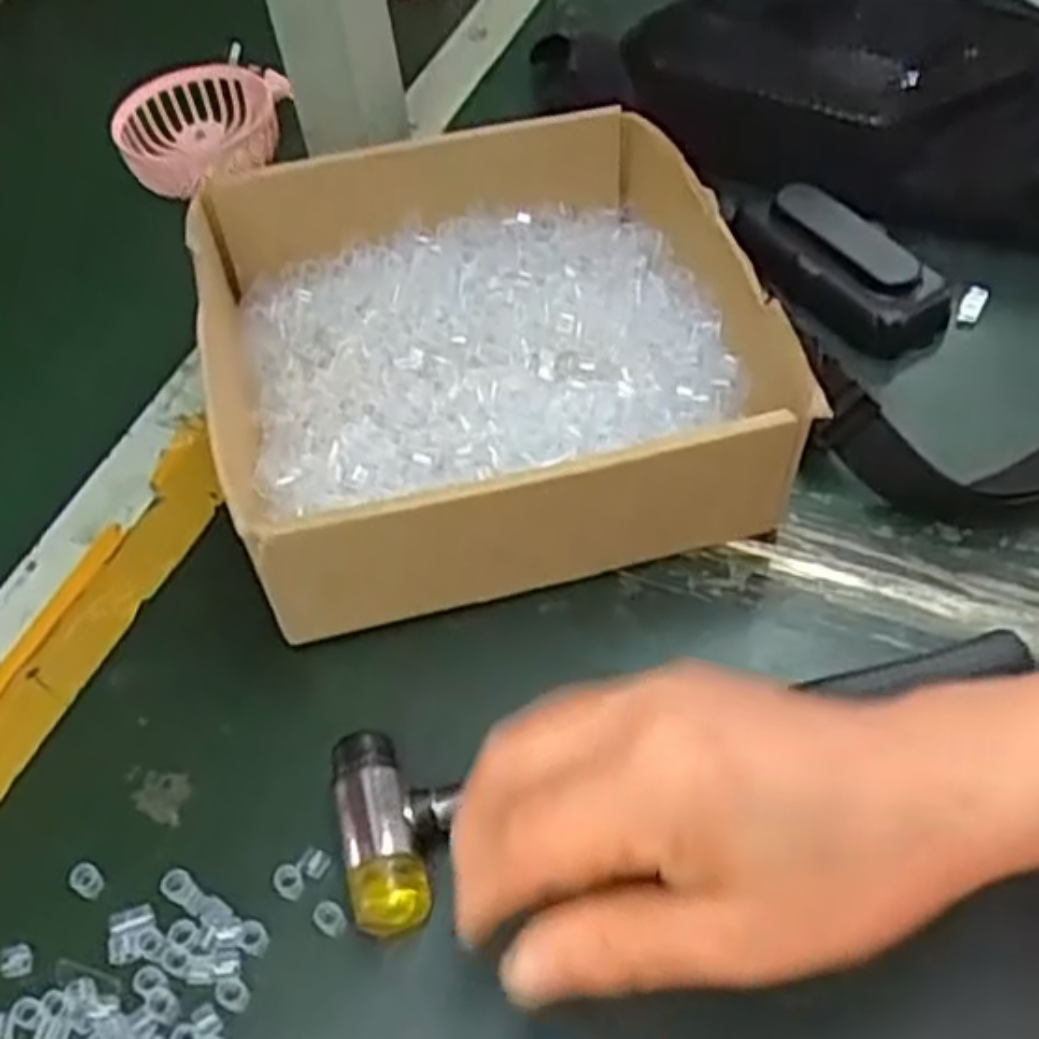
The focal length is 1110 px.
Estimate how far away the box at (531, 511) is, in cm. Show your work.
Endpoints: (209, 440), (783, 308)
Real span ≈ 24.4 cm
Span in the image = √((783 − 209)² + (440 − 308)²) = 589 px
Depth = focal length × real span / span in the image = 1110 × 24.4 / 589 = 46.0 cm
